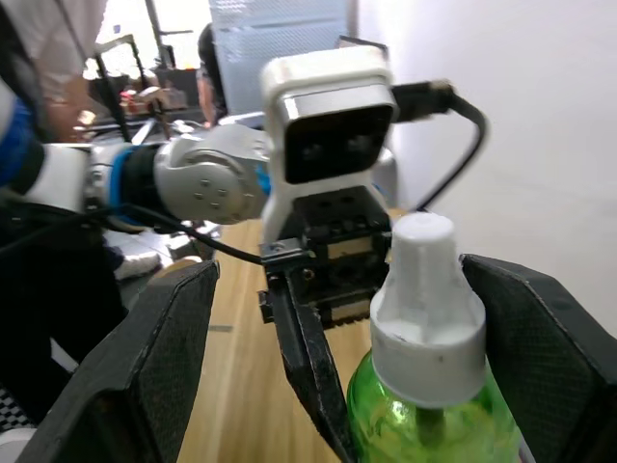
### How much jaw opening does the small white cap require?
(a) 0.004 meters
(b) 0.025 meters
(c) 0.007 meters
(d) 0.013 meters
b

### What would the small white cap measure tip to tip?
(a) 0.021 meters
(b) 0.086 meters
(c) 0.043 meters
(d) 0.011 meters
c

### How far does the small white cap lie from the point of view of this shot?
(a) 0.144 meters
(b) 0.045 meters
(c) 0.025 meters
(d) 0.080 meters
d

